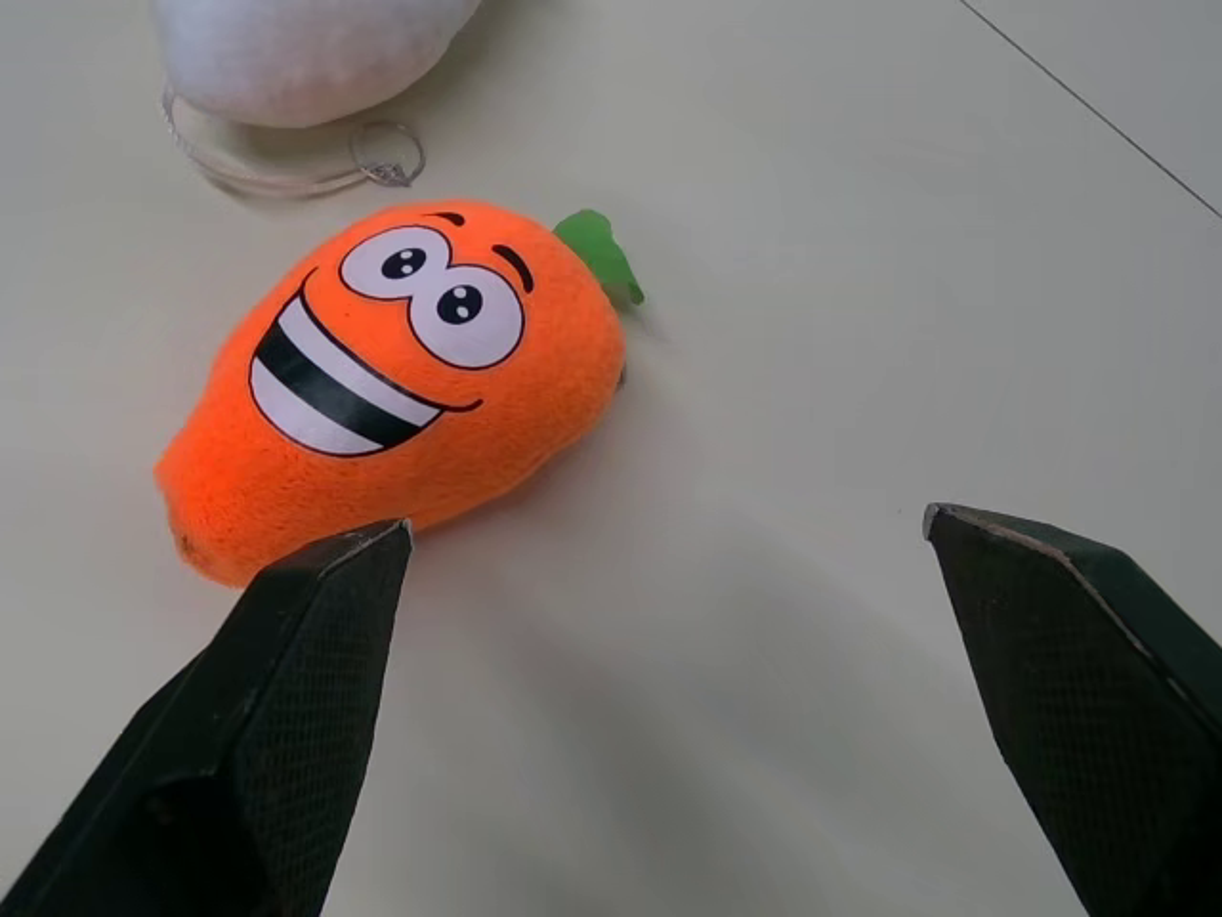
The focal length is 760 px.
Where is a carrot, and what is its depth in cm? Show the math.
Location: (401, 383)
Opposite edges: (162, 492), (595, 276)
Apparent span = sqrt((595 - 162)**2 + (492 - 276)**2) = 484 px
Actual span ~ 9.9 cm
Distance from the camera = focal length * actual span / apparent span = 760 * 9.9 / 484 = 15.5 cm
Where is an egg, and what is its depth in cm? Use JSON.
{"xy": [306, 50], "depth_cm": 17.9}
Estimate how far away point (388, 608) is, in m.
0.094
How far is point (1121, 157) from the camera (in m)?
0.274
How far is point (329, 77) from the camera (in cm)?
18.6
